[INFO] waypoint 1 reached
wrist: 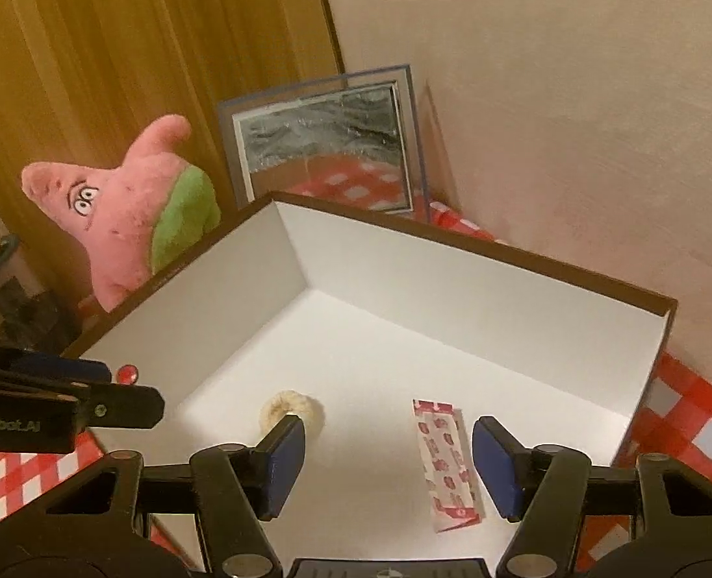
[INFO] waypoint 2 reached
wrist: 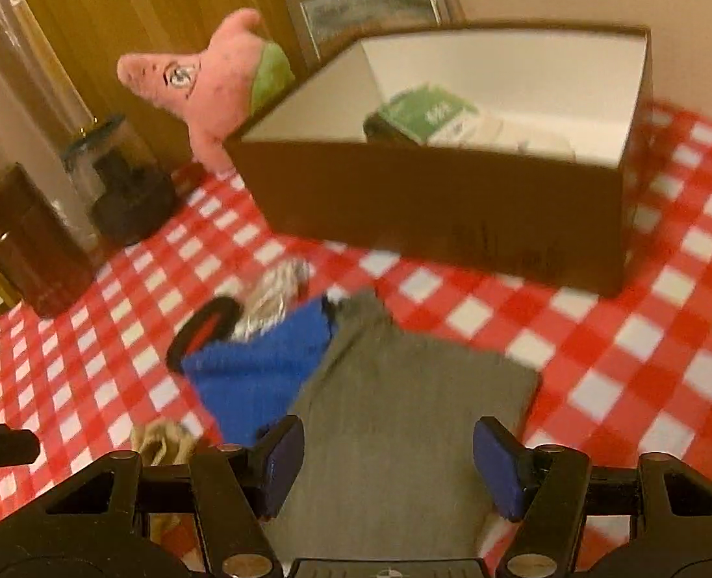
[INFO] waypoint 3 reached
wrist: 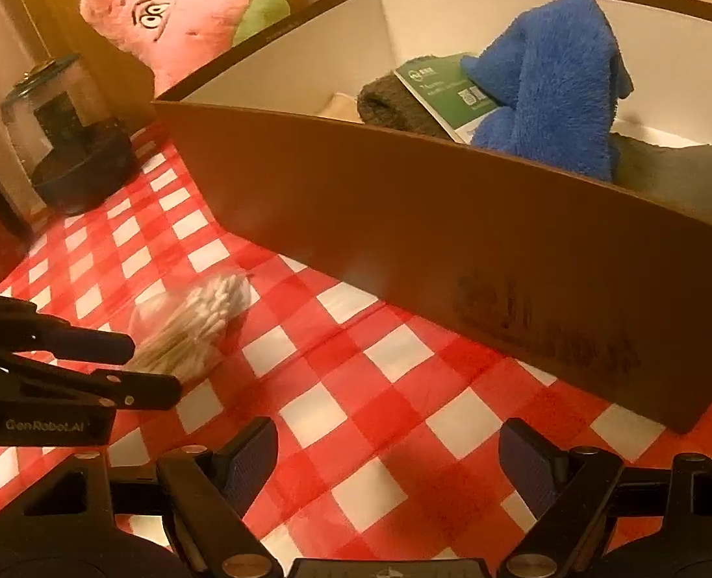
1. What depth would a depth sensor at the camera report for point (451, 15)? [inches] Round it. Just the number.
14
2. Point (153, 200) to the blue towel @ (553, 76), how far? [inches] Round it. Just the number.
15
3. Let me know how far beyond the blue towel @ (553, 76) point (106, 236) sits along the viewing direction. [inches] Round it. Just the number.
9
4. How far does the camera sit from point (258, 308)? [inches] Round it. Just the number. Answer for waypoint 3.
12
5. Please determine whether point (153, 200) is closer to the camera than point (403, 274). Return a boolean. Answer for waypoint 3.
False
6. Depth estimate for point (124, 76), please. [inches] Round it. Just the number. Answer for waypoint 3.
20
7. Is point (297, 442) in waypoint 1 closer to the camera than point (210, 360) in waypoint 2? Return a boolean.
True
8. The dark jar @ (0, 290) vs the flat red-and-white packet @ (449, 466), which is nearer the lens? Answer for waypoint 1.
flat red-and-white packet
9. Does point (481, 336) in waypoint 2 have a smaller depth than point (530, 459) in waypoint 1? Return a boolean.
False
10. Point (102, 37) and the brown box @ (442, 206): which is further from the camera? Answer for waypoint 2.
point (102, 37)
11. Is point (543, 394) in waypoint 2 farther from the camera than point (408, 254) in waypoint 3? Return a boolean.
True
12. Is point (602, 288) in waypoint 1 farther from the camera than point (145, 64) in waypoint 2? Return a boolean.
False
